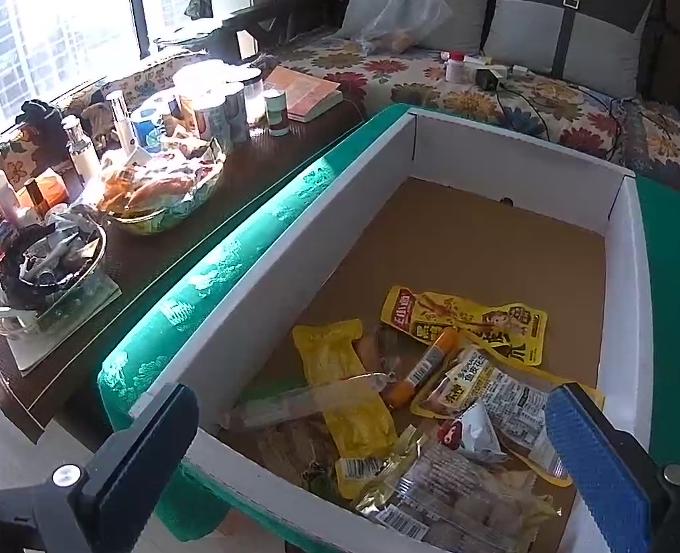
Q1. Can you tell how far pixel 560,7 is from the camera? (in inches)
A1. Close to 38.8in.

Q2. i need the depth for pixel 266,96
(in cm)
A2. It's roughly 82.3cm from the lens.

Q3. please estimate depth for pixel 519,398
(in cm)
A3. Close to 30.9cm.

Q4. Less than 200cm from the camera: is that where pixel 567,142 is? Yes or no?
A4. yes

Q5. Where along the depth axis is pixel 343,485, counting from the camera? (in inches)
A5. Roughly 11.0in from the viewpoint.

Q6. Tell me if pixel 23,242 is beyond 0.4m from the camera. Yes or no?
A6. yes

